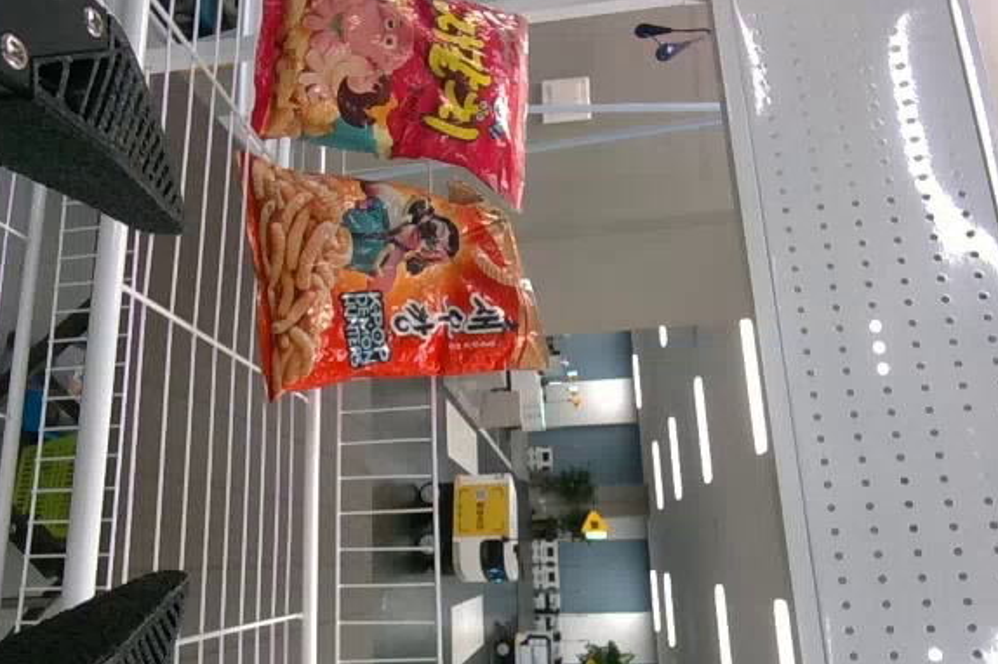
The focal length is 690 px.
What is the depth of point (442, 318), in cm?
49.6
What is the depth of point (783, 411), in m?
0.48
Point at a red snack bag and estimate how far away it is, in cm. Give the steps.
Position in the image: (385, 72)
Edge pixels: (258, 59), (525, 111)
Apparent span = √((525 - 258)² + (111 - 59)²) = 272 px
Real span ≈ 20.9 cm
Distance from the camera = focal length · real span / apparent span = 690 · 20.9 / 272 = 53.0 cm
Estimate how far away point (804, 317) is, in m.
0.50
